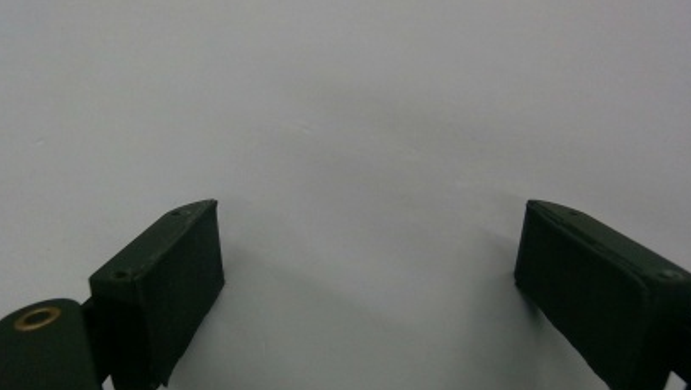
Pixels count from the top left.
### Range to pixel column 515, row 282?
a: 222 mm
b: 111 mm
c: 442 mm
b

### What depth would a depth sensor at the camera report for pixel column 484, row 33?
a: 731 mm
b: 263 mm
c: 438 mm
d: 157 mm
d

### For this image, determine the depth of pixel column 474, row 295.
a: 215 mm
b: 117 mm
b

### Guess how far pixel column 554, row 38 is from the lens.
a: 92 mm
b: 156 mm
b

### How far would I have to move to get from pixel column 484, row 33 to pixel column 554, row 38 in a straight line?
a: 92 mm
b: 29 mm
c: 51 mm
b

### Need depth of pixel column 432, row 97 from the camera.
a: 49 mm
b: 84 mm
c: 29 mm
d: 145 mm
d

